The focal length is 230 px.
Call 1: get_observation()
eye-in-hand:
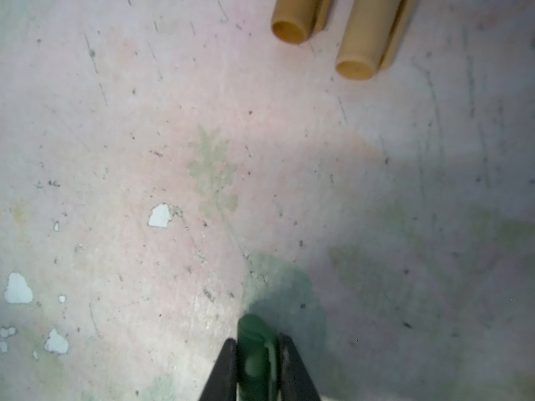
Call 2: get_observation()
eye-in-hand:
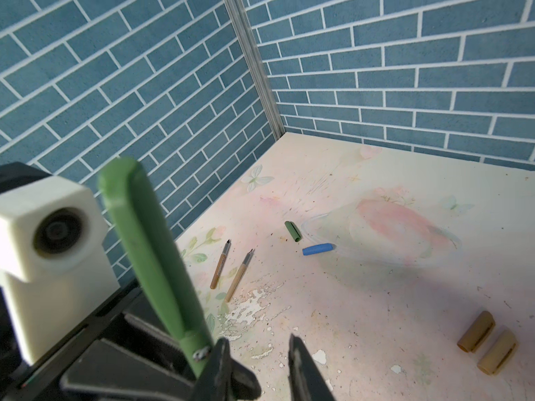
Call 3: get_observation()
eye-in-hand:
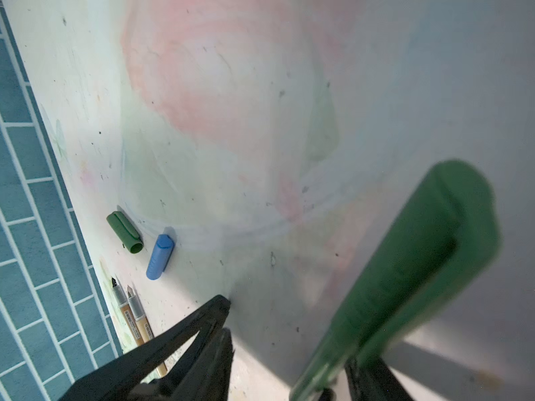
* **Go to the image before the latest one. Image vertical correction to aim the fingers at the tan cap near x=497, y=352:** down
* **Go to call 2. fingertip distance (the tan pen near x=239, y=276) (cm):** 42.1
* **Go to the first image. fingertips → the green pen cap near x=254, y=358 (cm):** 0.4
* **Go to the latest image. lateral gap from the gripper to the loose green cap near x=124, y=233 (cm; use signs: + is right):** -16.1
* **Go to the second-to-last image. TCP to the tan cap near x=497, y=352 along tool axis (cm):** 11.6
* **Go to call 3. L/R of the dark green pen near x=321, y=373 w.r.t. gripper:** right
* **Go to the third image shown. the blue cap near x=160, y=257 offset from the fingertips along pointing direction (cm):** 8.7
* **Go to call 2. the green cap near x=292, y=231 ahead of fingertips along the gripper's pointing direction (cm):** 38.7
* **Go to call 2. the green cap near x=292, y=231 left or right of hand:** right
